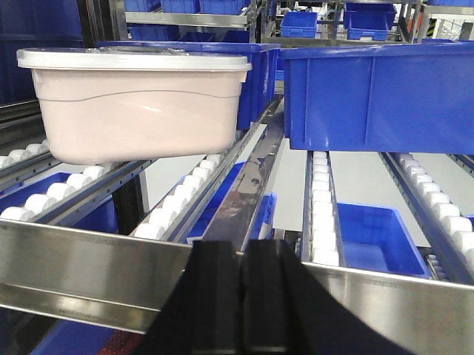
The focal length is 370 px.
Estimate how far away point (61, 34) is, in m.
0.919
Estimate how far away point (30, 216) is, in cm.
39.3
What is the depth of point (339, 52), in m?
0.576
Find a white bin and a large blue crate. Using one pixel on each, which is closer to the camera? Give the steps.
White bin: pixel (141, 111), depth ~ 49.0 cm
Large blue crate: pixel (378, 96), depth ~ 59.7 cm
Compare the depths: 49.0 < 59.7
Closer to the camera: white bin
